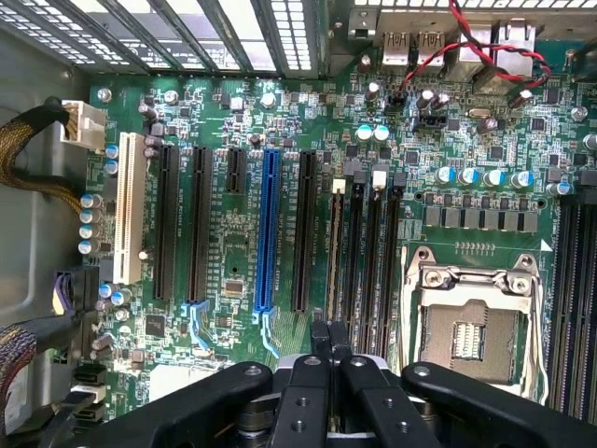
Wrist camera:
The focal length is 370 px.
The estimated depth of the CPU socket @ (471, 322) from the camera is 20.3 cm.
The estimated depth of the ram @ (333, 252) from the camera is 20.8 cm.
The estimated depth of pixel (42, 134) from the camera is 20.0 cm.
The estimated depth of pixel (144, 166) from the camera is 21.4 cm.
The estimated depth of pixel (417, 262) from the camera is 20.6 cm.
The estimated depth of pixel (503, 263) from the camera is 20.3 cm.
